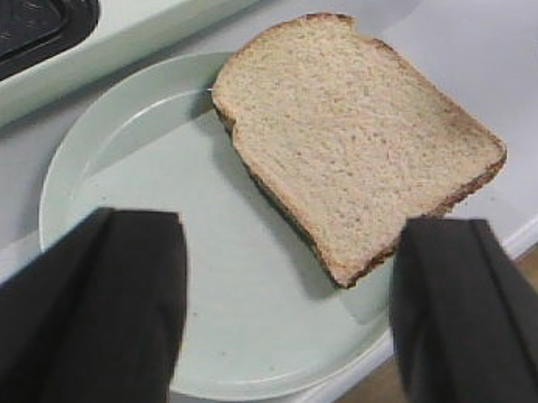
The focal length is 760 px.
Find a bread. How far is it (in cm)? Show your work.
Location: (350, 140)
Edge pixels: (266, 192), (419, 72)
Size in the image = √((419 - 266)² + (192 - 72)²) = 194 px
Real size ≈ 10.5 cm
Distance from the camera = focal length · real size / size in the image = 760 · 10.5 / 194 = 41.1 cm
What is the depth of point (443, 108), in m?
0.393
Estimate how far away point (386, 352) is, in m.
0.353
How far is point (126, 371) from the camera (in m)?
0.080
